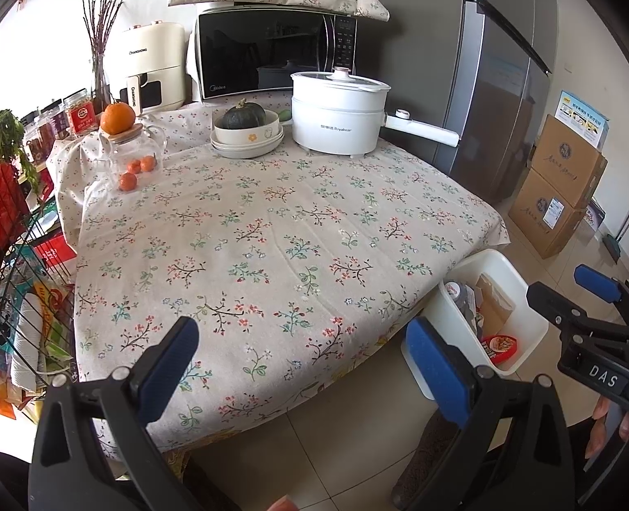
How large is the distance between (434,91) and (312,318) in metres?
0.721

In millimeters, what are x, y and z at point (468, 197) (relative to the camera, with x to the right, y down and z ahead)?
(352, -128, 483)

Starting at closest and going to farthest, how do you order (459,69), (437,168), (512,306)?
(512,306)
(459,69)
(437,168)

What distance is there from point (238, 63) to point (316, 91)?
0.246m

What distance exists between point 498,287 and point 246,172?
0.596 meters

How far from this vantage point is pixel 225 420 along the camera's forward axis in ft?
0.649

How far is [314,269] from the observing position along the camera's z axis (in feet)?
1.045

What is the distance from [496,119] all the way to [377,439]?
3.180 ft

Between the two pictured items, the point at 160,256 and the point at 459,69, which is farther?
the point at 459,69

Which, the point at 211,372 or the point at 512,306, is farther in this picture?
the point at 512,306

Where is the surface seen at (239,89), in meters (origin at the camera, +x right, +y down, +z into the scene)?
(-0.192, -0.434, 0.533)

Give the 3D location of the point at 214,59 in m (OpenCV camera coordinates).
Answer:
(-0.236, -0.476, 0.439)

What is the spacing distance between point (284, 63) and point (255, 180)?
0.388 metres

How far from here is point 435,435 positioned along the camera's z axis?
383 millimetres

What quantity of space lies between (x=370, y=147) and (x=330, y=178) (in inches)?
6.44

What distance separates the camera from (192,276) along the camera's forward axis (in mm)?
293

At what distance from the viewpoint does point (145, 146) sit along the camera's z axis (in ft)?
1.463

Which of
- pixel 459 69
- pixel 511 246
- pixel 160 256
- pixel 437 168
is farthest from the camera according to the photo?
pixel 511 246

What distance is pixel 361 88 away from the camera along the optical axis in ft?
1.345

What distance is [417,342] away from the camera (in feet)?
0.325

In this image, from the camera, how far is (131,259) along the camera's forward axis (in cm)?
29.9

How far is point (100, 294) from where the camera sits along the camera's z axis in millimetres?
249

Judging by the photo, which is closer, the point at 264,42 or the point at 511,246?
the point at 264,42
